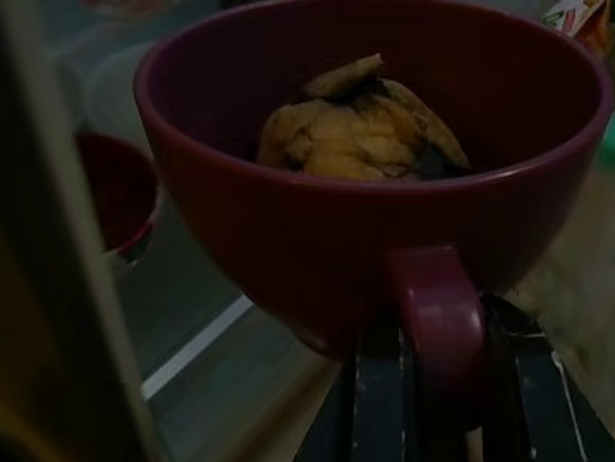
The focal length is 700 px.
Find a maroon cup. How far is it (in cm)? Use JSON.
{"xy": [325, 253], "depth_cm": 10.8}
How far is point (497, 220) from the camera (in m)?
0.11
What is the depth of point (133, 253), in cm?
49.7
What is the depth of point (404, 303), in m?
0.10
